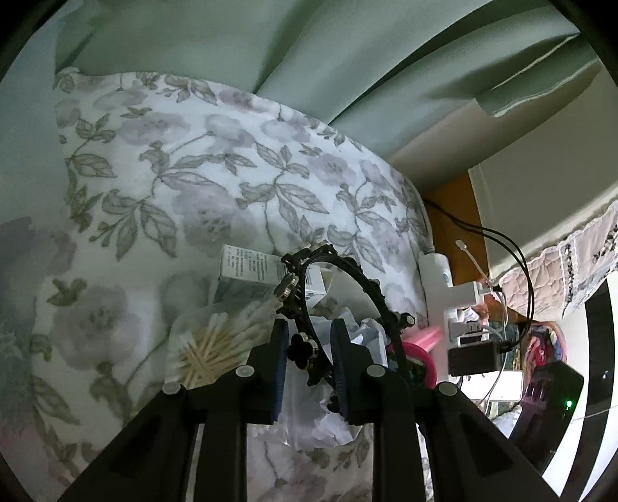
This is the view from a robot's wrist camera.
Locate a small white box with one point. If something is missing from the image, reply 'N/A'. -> (246, 274)
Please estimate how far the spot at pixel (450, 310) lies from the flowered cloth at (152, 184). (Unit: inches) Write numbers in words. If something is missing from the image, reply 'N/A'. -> Fourteen inches
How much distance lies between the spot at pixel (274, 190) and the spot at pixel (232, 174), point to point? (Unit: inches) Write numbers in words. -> Two inches
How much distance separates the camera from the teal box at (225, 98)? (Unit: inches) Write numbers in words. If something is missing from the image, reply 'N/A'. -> N/A
